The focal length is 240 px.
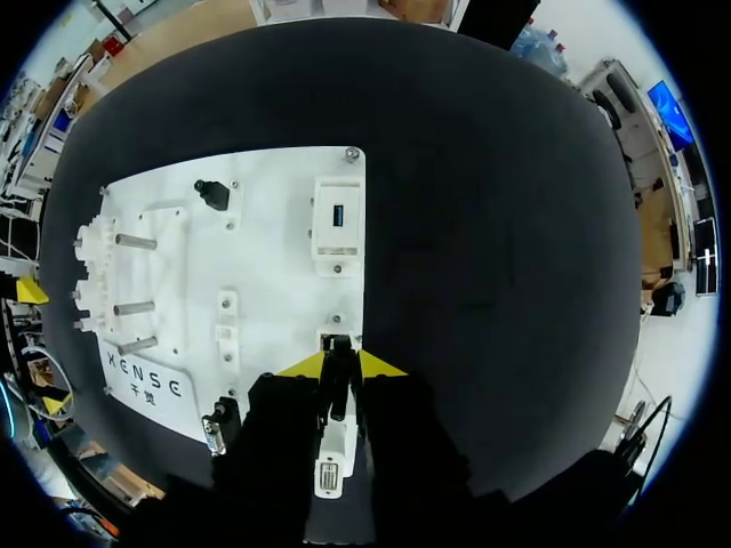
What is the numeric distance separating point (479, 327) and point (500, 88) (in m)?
0.24

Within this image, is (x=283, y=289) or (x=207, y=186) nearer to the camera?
(x=207, y=186)

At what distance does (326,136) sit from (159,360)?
235mm

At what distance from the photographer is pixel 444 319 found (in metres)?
0.16

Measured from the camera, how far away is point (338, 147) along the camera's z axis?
158 millimetres

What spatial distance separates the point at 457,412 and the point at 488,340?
0.06 metres

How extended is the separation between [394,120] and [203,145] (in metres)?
0.17

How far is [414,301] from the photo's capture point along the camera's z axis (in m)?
0.16

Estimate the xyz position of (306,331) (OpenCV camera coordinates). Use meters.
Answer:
(-0.030, 0.042, 0.152)

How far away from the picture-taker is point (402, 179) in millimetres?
162

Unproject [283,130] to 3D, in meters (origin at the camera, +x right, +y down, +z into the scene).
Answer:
(-0.054, -0.108, 0.164)

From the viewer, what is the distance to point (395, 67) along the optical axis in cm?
16.7

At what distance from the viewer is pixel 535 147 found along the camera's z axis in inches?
6.40

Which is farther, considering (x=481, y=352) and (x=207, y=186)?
(x=481, y=352)

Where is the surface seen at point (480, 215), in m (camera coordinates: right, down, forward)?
(0.096, -0.039, 0.161)

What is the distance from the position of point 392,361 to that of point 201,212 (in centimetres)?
17.8

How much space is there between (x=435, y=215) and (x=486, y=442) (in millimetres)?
209

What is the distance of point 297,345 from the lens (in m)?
0.15

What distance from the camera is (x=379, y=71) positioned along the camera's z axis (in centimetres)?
16.7

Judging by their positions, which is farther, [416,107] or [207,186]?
[416,107]

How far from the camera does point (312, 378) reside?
76 millimetres
